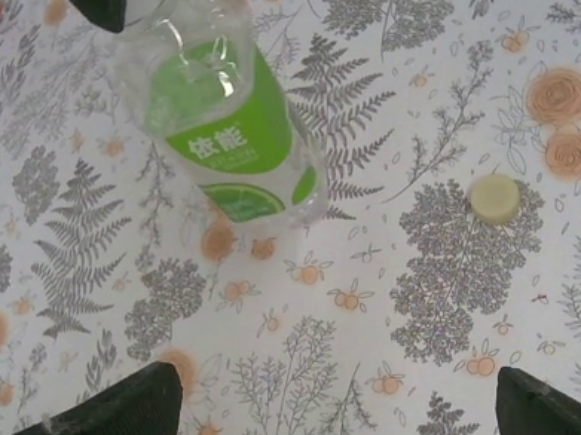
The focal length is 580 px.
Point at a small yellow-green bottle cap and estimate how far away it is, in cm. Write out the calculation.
Position in the image: (495, 195)
Edges: (470, 198), (519, 198)
Span in pixels = 519 - 470 = 49 px
Physical span ~ 2.9 cm
Distance = focal length * physical span / span in pixels = 580 * 2.9 / 49 = 34.3 cm
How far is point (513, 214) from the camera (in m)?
0.36
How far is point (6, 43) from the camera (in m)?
0.58
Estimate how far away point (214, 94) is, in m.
0.25
